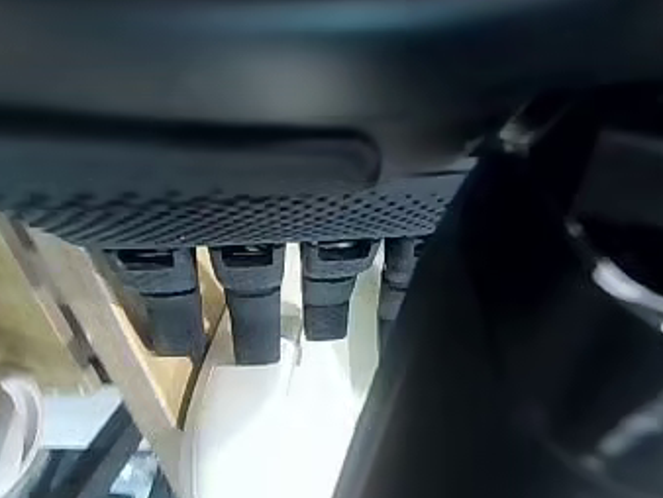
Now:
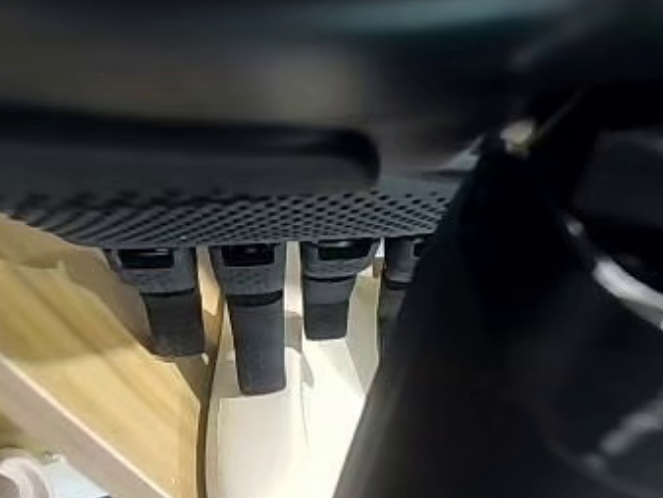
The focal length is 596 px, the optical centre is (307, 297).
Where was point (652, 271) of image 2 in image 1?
on the gripper
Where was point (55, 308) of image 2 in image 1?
hidden
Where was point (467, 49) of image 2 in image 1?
on the gripper
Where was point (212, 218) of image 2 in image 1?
on the gripper
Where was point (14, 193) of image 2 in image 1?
on the gripper
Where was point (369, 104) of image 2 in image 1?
on the gripper
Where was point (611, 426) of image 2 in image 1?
on the gripper
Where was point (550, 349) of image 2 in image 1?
on the gripper
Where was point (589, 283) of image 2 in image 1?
on the gripper
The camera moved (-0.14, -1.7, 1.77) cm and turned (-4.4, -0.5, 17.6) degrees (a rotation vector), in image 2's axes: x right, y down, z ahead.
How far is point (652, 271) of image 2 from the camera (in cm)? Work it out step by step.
In image 1: it moves with the camera, so can't triangulate
Estimated depth ~ 6.1 cm
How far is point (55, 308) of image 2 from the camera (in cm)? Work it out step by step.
In image 1: hidden, so can't triangulate
Estimated depth ~ 17.2 cm
